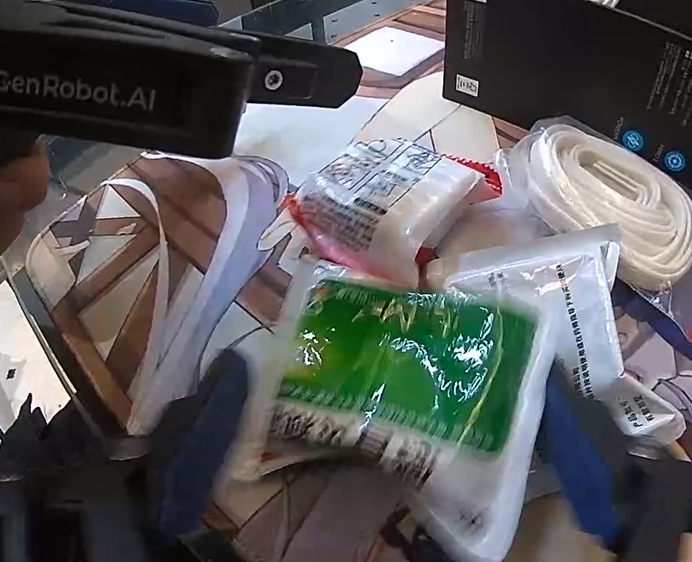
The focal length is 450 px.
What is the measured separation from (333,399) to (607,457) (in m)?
0.061

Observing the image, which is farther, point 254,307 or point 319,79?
point 254,307

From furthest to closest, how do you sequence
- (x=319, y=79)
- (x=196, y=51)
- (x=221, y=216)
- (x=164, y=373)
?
(x=221, y=216), (x=164, y=373), (x=319, y=79), (x=196, y=51)

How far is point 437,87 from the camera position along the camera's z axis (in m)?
0.228

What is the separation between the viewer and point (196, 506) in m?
0.074

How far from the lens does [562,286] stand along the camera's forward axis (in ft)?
0.406

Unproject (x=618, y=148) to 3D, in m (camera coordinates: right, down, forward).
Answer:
(0.114, -0.055, 0.160)

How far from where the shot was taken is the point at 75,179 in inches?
8.25

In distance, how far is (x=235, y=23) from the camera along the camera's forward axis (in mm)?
334

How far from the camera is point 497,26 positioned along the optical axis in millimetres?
169

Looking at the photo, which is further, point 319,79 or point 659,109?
point 659,109

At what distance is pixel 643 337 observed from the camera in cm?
12.7

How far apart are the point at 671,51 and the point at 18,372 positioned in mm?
956

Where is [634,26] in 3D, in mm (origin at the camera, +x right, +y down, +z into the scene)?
(110, -97, 127)

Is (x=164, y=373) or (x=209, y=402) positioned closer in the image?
(x=209, y=402)

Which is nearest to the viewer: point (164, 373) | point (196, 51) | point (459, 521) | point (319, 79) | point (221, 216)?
point (196, 51)

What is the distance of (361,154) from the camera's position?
0.514ft

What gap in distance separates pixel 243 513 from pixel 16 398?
0.791 m

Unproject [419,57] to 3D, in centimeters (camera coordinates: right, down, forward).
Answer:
(4.4, -13.9, 25.5)

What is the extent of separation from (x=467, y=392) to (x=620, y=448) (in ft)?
0.118

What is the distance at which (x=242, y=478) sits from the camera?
113 millimetres

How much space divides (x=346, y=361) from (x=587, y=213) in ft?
0.322
